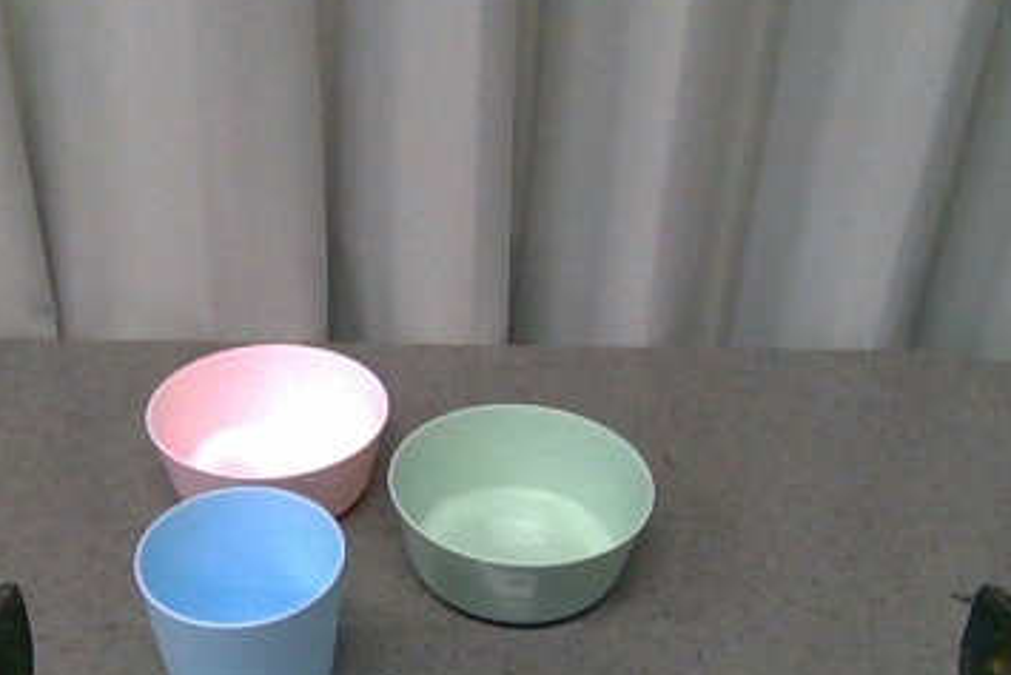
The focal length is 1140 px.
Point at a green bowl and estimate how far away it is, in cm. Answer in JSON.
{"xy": [522, 502], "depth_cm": 56.2}
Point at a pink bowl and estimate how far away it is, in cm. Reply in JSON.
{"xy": [286, 417], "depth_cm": 61.7}
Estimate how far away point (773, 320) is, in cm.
74.6
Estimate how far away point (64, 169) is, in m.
0.674
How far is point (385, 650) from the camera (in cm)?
48.2
